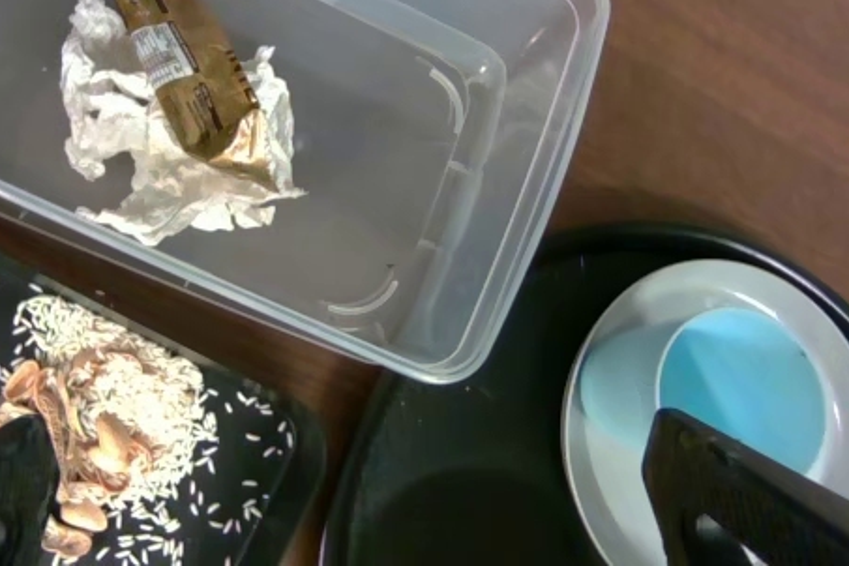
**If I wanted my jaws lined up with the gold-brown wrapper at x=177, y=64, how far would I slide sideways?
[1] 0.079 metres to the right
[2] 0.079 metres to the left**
[2] 0.079 metres to the left

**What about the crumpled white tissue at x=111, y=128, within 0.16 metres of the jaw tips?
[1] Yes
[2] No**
[2] No

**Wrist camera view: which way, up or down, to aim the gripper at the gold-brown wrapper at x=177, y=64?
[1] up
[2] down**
[1] up

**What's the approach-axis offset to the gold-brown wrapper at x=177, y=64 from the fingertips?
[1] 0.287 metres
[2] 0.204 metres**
[2] 0.204 metres

